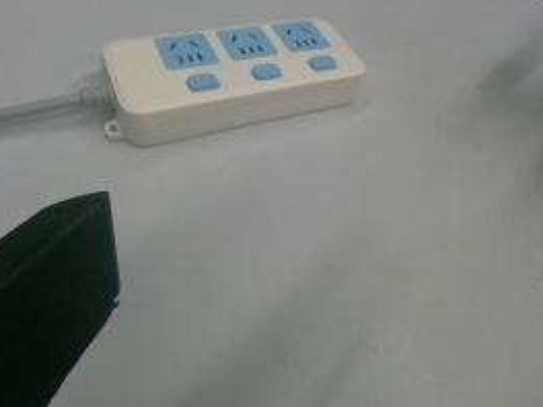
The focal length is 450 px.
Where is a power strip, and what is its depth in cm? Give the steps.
Location: (214, 79)
Endpoints: (113, 95), (362, 65)
Span in pixels = √((362 − 113)² + (95 − 65)²) = 251 px
Actual span ≈ 16.4 cm
Depth = focal length × actual span ÷ span in pixels = 450 × 16.4 ÷ 251 = 29.4 cm
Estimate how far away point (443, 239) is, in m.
0.27
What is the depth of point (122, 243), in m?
0.23
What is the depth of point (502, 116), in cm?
35.2
